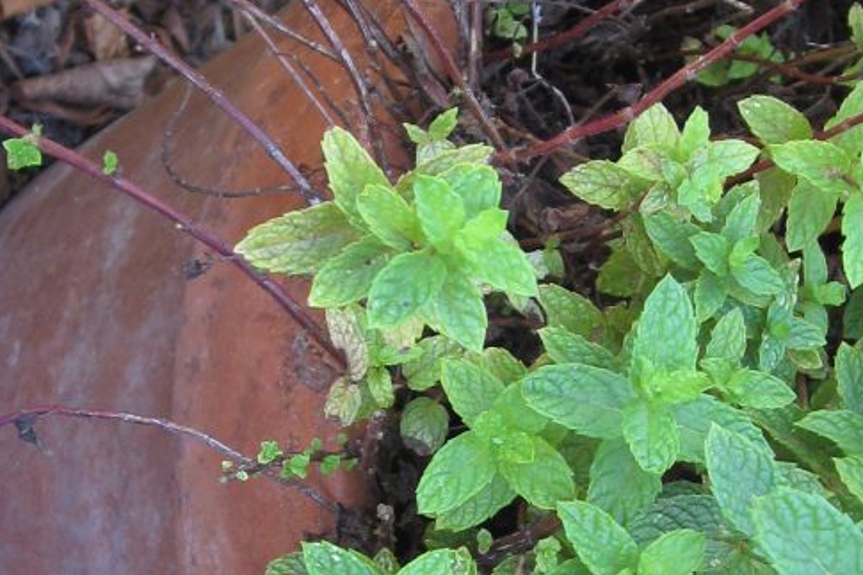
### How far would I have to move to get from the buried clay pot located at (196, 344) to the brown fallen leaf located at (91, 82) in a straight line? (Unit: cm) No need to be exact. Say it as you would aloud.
Twenty-six centimetres

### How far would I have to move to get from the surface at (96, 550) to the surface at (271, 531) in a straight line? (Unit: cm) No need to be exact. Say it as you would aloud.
Eight centimetres

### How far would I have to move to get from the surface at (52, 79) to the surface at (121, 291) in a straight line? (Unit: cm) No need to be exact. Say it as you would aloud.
Twenty-one centimetres

